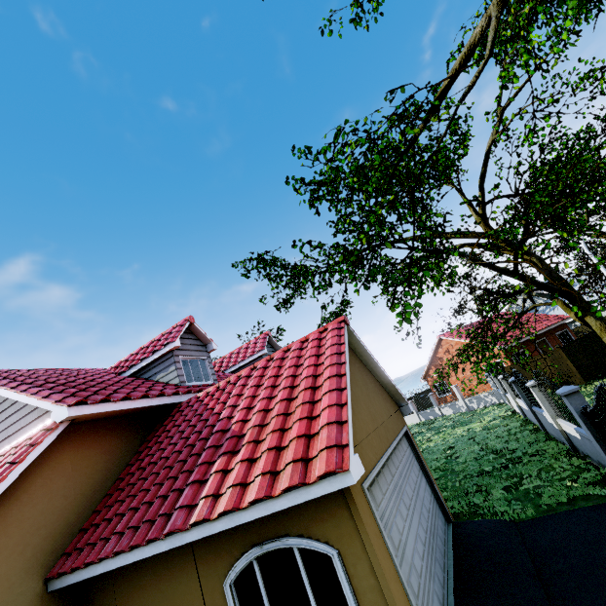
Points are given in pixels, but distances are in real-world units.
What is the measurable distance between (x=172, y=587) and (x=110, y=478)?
3.36m

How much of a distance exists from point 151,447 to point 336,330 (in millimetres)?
5580

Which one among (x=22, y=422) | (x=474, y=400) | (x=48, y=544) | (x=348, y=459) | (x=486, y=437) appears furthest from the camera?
(x=474, y=400)

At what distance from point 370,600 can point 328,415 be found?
2.23 m

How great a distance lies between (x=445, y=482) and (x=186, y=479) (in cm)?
1142

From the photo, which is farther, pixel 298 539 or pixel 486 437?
pixel 486 437

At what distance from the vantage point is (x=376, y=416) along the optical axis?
23.2 ft

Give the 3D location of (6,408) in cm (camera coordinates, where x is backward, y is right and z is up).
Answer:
(-821, -788, -283)

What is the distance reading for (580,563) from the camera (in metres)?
5.71

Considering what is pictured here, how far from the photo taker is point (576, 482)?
28.1ft

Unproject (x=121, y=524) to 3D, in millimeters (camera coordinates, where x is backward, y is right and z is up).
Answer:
(-5534, -3253, -3981)

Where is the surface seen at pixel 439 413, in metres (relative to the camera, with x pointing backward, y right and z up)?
(-29.62, 12.98, -10.58)

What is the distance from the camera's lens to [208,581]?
484cm

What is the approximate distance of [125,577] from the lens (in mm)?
5513

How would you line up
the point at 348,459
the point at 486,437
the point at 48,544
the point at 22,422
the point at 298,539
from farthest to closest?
the point at 486,437
the point at 22,422
the point at 48,544
the point at 298,539
the point at 348,459

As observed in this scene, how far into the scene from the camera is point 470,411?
2565 cm

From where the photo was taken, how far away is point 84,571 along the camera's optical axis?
17.3 feet

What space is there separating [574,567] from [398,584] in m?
4.17

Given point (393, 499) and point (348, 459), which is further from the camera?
point (393, 499)

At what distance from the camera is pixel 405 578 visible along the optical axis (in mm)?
4565

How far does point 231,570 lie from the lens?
4.67m

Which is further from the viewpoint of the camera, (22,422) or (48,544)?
(22,422)

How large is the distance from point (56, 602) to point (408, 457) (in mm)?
7793
